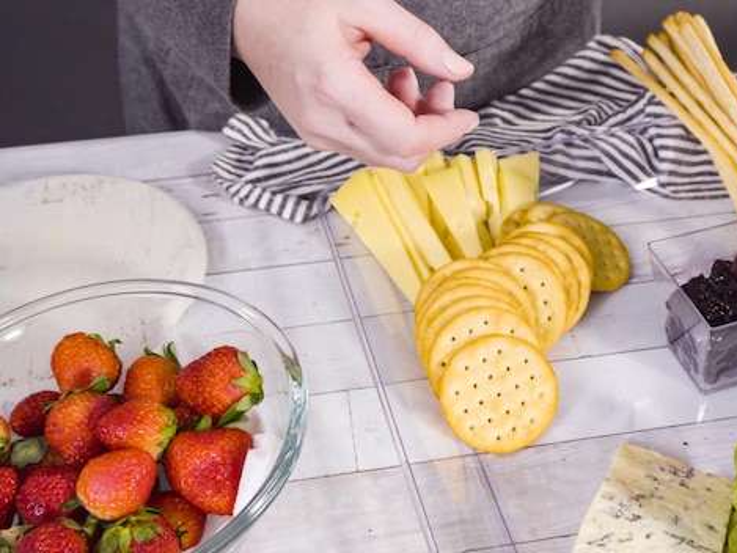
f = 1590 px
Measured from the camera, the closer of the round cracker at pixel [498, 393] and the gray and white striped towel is the round cracker.
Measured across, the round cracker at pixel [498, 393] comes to 62 mm.
